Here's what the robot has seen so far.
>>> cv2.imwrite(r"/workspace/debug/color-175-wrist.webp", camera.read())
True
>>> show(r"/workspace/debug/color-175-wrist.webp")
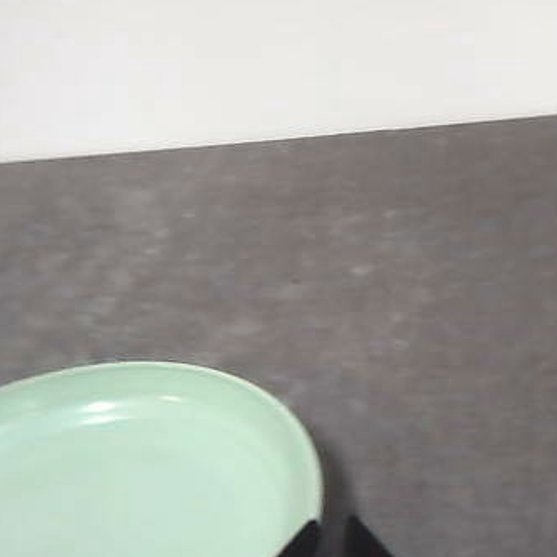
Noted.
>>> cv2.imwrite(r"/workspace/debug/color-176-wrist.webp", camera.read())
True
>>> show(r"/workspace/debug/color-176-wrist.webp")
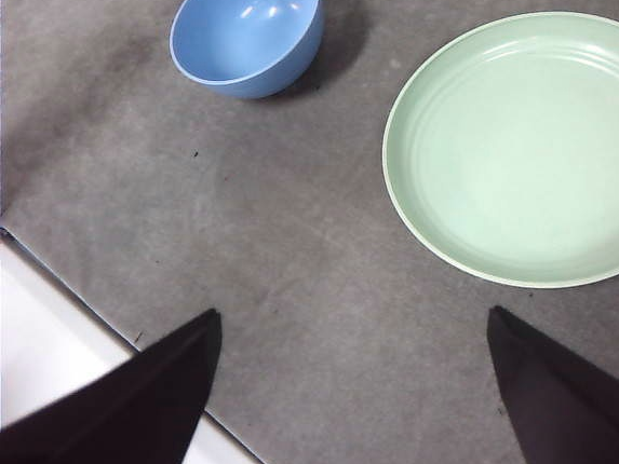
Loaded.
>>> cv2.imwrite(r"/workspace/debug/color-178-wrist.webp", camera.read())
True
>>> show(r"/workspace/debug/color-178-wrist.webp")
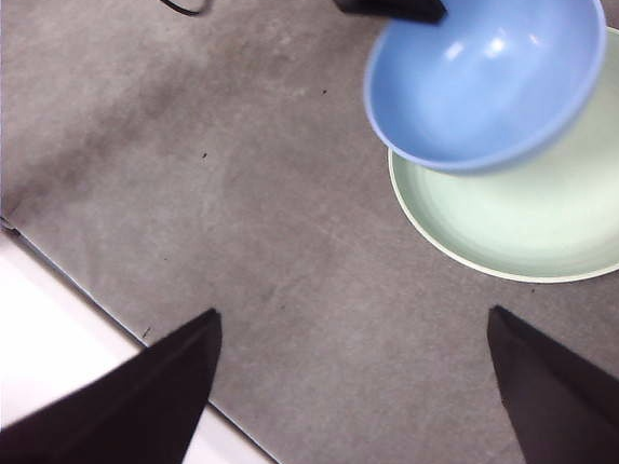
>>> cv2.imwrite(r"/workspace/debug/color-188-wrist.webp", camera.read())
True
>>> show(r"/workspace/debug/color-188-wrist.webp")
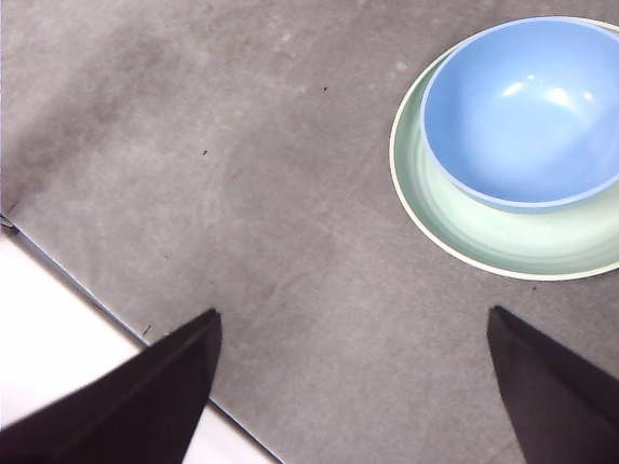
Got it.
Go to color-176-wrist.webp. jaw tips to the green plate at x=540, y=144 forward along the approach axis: 0.223 m
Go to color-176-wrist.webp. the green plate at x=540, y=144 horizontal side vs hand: right
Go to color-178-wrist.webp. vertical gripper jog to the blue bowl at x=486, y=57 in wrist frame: up 0.048 m
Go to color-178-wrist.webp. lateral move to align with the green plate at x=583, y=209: right 0.149 m
